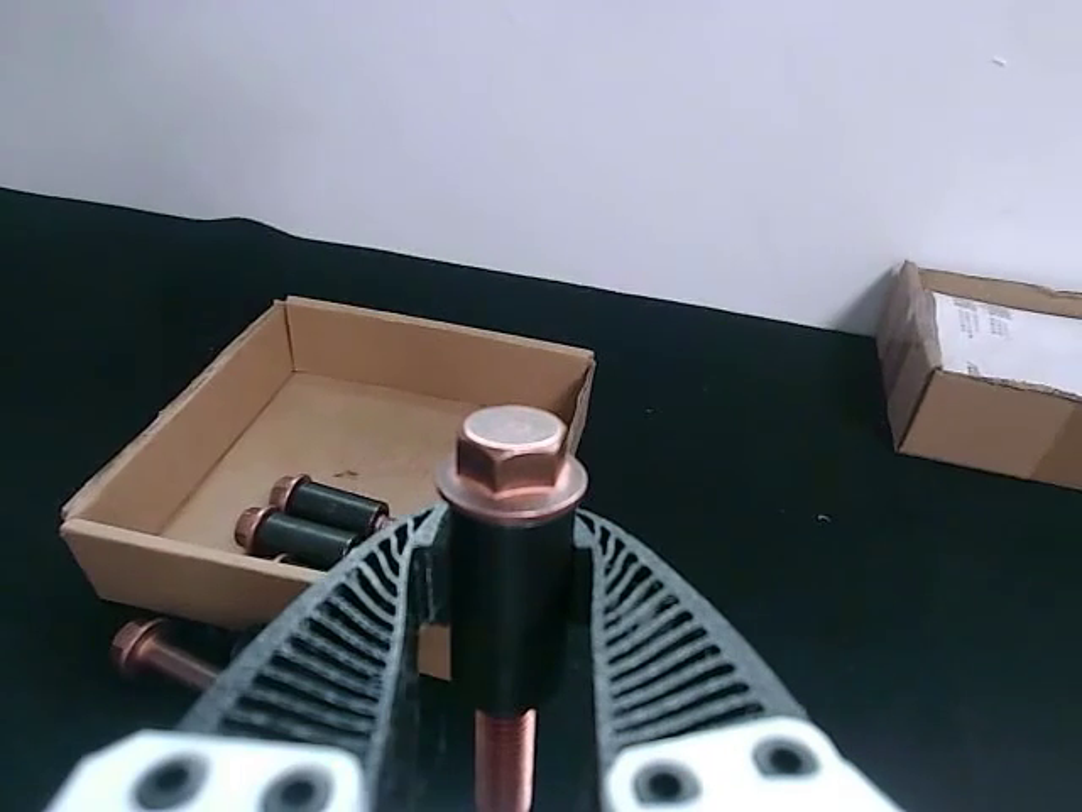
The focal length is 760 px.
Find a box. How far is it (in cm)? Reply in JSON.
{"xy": [335, 393], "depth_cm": 38.1}
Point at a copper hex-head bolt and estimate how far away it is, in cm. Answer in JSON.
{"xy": [141, 650], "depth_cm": 25.4}
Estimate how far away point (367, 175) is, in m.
0.472
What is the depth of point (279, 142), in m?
0.471
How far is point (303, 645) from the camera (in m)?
0.093
